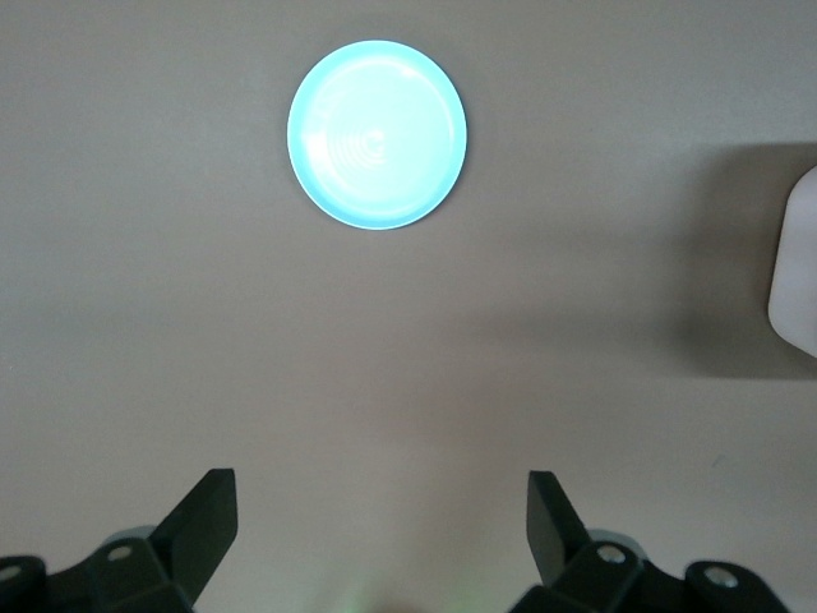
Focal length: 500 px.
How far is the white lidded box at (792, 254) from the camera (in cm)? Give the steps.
Actual span ≈ 15.7 cm
Opposite edges: (792, 190), (792, 344)
Span in pixels = 344 − 190 = 154 px
Distance from the camera = focal length × actual span ÷ span in pixels = 500 × 15.7 ÷ 154 = 51.0 cm
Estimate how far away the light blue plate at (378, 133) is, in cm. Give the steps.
Actual span ≈ 18.8 cm
Opposite edges: (377, 40), (377, 230)
Span in pixels = 230 − 40 = 190 px
Distance from the camera = focal length × actual span ÷ span in pixels = 500 × 18.8 ÷ 190 = 49.5 cm
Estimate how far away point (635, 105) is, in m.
0.502
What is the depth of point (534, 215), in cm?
53.5
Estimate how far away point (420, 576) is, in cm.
66.5
